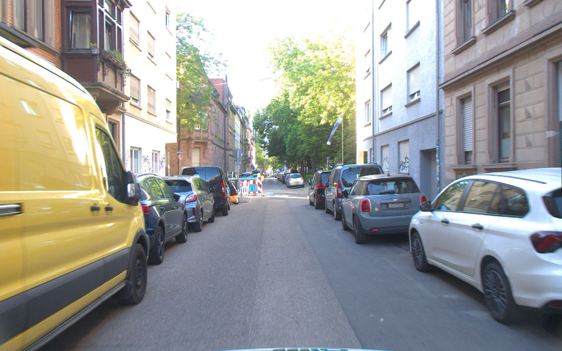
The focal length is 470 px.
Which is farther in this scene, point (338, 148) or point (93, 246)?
point (338, 148)

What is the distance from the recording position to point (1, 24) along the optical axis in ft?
10.2

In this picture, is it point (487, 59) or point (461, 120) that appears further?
point (461, 120)

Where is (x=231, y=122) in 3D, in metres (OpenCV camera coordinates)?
(-8.87, -7.82, 77.94)

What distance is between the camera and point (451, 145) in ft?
49.5

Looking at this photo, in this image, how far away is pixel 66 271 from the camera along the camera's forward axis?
3.67 meters

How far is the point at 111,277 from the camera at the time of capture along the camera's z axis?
15.3 feet

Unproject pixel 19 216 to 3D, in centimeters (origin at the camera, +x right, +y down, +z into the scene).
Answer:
(-168, 26, 298)

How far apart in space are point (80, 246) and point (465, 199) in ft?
15.0

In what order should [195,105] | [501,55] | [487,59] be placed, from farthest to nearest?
[195,105] > [487,59] > [501,55]

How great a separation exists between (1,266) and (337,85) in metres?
38.3

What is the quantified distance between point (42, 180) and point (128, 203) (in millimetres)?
2083

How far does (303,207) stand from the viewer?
2093cm

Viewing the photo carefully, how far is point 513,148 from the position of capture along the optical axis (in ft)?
36.6

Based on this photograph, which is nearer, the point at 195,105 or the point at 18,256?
the point at 18,256

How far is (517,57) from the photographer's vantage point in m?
11.0

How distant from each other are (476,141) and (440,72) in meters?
3.31

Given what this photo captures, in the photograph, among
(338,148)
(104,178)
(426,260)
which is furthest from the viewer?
(338,148)

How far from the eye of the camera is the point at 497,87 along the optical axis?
1228 centimetres

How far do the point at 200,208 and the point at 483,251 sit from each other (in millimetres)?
8470

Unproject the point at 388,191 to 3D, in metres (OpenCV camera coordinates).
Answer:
(2.23, 0.40, 10.24)

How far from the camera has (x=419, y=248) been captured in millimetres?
7800

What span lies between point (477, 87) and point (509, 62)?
1.84 m
